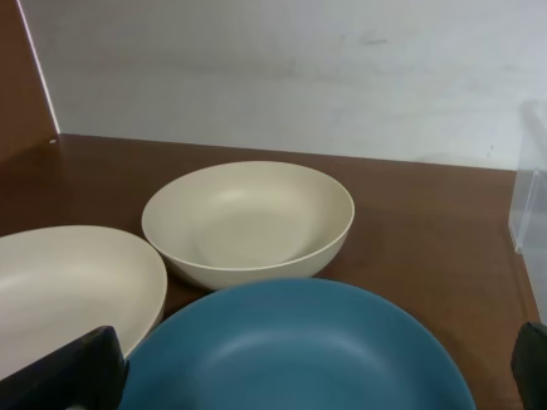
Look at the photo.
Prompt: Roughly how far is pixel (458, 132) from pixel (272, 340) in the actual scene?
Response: 42.4 cm

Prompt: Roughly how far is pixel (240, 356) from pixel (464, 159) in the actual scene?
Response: 45.2 cm

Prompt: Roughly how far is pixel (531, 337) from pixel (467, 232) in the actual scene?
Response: 38.3 cm

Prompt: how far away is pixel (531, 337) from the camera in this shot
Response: 8.3 cm

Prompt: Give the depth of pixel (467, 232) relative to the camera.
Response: 43.2 cm

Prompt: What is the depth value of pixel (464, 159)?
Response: 57.6 cm

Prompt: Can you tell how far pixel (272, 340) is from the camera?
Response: 29.9 cm

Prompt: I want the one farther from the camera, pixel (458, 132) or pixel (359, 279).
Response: Pixel (458, 132)

